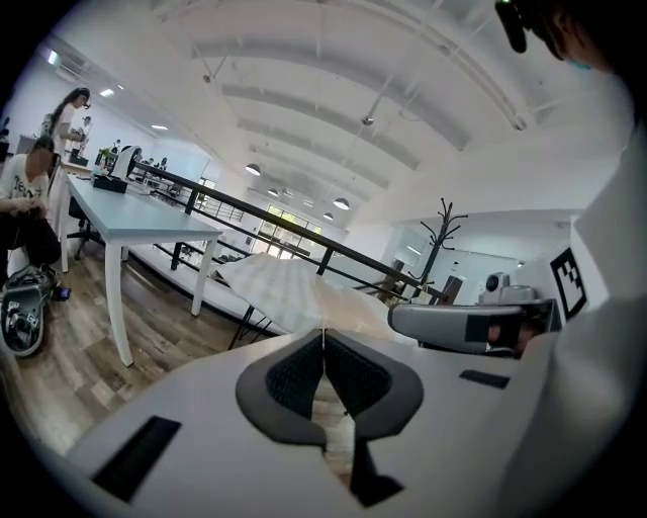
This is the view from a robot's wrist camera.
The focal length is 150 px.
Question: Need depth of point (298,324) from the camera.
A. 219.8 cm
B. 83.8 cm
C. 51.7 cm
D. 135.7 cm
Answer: C

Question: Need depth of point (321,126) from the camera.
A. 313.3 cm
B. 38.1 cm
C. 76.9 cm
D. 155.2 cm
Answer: A

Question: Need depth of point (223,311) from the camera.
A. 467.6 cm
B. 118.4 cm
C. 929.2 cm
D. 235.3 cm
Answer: B

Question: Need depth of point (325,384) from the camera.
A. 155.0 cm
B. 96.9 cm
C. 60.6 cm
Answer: B

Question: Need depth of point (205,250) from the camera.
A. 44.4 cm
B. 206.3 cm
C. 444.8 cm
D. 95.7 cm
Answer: D

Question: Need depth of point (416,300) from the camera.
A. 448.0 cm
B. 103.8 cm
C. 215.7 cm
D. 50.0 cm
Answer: B

